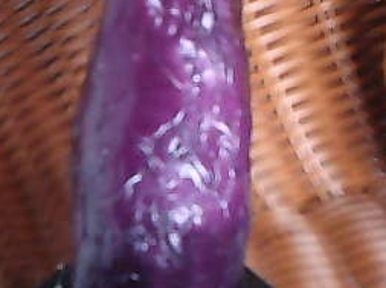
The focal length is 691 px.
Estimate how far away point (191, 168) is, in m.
0.095
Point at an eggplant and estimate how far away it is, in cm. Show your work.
Location: (164, 163)
Opposite edges: (73, 189), (249, 189)
Size in pixels = 249 - 73 = 176 px
Real size ~ 2.6 cm
Depth = focal length * real size / size in pixels = 691 * 2.6 / 176 = 10.2 cm
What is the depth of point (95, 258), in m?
0.100
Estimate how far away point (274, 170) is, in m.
0.236
